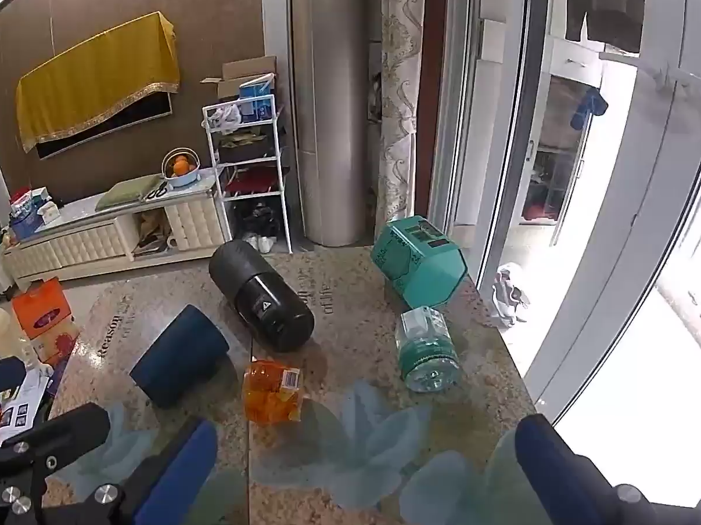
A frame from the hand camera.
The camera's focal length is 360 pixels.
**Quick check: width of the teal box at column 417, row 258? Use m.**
I'd estimate 0.091 m.

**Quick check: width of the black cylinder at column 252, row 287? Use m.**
I'd estimate 0.071 m.

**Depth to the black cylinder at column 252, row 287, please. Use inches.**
I'd say 16.3 in.

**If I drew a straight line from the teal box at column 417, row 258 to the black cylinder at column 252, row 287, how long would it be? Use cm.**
The distance is about 20.1 cm.

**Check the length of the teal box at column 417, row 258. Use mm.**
About 130 mm, I think.

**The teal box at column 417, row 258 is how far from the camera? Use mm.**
422 mm or so.

